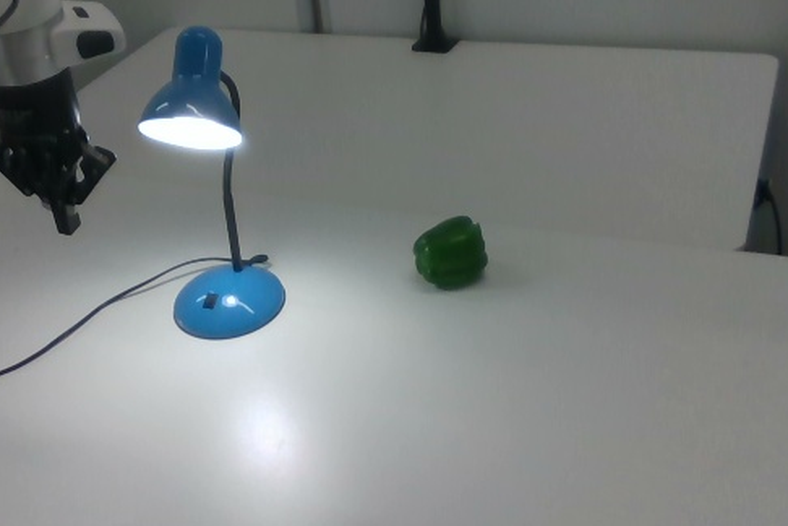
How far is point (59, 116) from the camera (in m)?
0.86
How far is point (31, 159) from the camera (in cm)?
90.1
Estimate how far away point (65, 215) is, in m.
0.94
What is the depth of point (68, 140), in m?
0.88
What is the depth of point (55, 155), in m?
0.89
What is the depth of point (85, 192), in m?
0.91
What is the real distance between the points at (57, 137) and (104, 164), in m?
0.05
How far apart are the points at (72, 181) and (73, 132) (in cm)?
7.1
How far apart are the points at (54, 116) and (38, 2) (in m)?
0.10
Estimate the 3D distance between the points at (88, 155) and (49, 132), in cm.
4.4
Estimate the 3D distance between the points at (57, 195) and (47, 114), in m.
0.10
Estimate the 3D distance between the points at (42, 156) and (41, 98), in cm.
6.9
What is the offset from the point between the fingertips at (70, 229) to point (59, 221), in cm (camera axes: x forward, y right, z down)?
-1.8, -0.6, -0.8
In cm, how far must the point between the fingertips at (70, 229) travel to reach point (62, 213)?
3.1
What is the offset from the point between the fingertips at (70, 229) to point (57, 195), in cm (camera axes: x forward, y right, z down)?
-4.2, -0.2, -3.1
